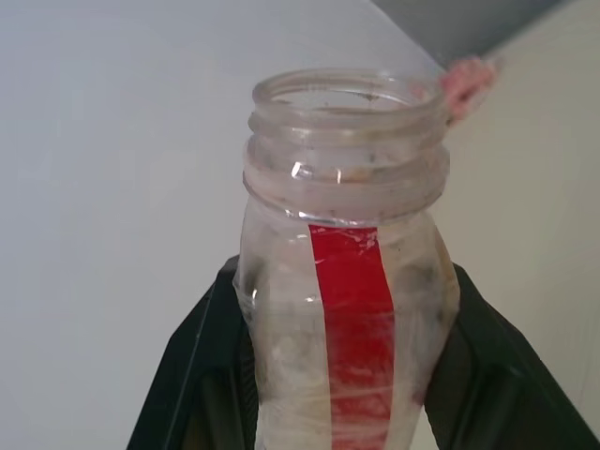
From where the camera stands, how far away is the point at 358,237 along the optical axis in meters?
0.068

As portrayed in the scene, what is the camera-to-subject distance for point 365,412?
7.2cm

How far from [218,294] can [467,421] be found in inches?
1.99

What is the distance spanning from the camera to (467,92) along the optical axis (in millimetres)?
628

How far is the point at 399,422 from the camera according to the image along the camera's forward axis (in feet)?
0.246

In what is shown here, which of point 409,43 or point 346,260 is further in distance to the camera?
point 409,43

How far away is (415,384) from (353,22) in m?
0.849

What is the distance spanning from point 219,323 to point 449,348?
42 millimetres

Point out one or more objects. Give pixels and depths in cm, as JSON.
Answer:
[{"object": "red label strip", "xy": [352, 319], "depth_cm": 6.3}]

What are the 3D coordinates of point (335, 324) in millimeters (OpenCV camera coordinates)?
(6, 17, 64)

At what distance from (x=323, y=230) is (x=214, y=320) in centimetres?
2.6

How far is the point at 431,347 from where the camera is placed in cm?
6.7

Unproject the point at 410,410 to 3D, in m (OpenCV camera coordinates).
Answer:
(0.022, 0.036, 0.074)

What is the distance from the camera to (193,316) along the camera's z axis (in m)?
0.069

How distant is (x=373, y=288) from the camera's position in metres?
0.065

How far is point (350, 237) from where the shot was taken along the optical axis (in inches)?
2.71

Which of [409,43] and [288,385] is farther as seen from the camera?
[409,43]
